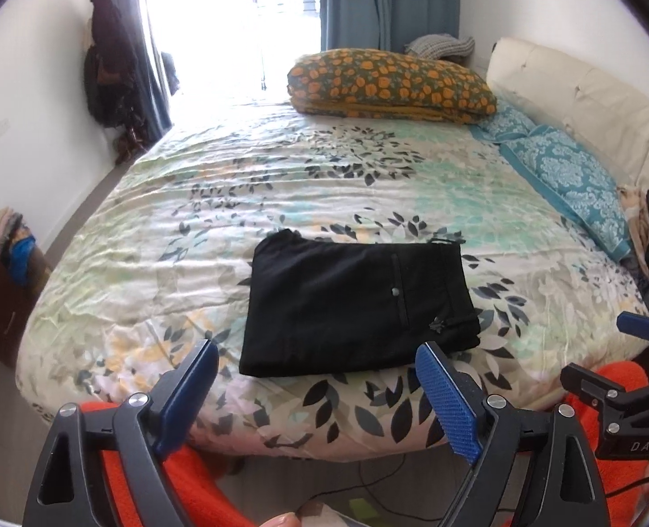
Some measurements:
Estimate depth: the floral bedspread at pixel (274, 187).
It's 65.9 cm away.
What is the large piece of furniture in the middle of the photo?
It is a bed.
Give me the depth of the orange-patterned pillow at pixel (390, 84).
About 94.2 cm from the camera.
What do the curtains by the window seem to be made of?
Fabric
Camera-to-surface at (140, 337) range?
36.2 cm from the camera.
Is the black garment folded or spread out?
The black garment is folded.
